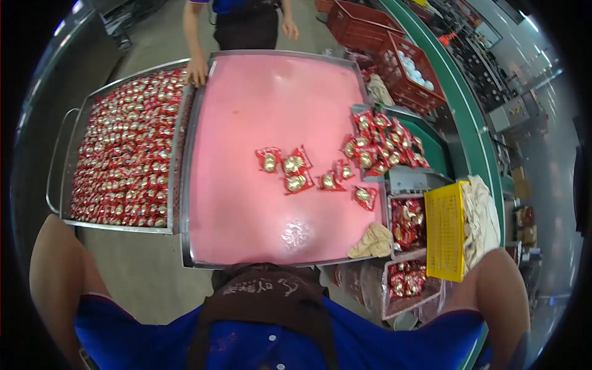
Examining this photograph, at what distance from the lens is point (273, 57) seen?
0.832m

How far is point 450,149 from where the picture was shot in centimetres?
101.0

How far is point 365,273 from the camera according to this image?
0.878 metres

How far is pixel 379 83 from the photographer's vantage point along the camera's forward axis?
0.758 metres

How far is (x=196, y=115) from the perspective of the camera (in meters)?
0.688

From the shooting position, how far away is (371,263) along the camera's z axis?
0.843 meters

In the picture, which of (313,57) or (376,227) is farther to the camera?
(313,57)

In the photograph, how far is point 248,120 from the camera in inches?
29.17

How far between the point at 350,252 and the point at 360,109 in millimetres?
617

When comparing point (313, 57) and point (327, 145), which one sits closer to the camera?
point (327, 145)

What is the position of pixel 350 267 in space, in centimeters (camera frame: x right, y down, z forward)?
(31.1, 49.1, 107.7)

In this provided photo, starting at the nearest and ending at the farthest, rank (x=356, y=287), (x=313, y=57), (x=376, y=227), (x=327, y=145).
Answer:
(x=376, y=227) → (x=327, y=145) → (x=313, y=57) → (x=356, y=287)

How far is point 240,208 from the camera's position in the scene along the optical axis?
0.660 m

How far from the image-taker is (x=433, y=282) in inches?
33.02

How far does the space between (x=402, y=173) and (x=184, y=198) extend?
0.878 metres

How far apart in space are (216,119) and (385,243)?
2.863ft

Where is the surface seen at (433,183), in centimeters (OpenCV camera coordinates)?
(74.2, -3.1, 87.1)

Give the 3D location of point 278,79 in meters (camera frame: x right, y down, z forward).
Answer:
(-0.105, -0.526, 0.803)

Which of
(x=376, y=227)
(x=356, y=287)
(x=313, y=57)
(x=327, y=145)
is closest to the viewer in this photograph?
(x=376, y=227)

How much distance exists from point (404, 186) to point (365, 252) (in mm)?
331

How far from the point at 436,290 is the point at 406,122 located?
104.0cm

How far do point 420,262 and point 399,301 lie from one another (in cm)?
32.9

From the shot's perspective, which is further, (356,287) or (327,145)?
(356,287)
